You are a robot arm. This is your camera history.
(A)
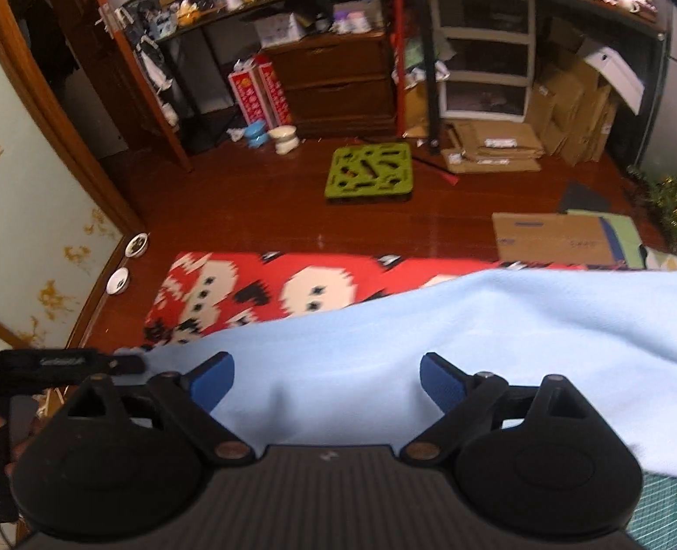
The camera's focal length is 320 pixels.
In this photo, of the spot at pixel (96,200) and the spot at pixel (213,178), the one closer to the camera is the spot at pixel (96,200).
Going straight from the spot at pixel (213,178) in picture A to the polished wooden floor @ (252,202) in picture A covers 0.35 m.
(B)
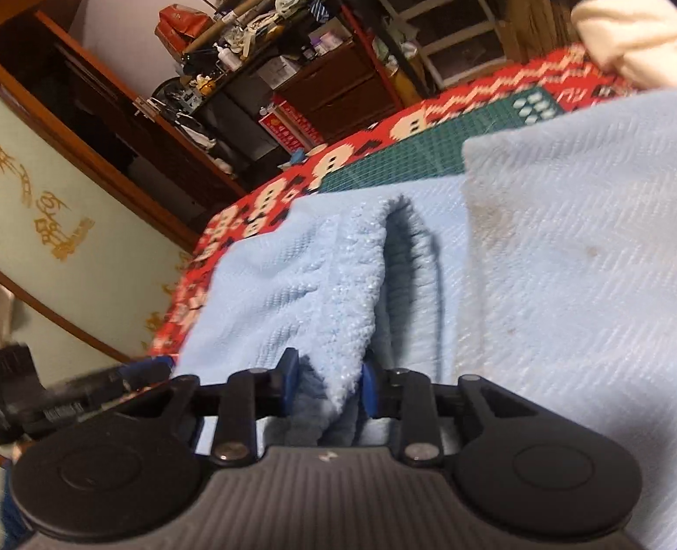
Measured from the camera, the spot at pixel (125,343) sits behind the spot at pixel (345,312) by 1.06 m.
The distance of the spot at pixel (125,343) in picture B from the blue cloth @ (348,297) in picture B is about 1.46 m.
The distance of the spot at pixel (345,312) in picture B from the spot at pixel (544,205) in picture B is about 0.11 m.
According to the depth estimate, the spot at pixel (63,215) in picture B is 1.05 m from the camera.
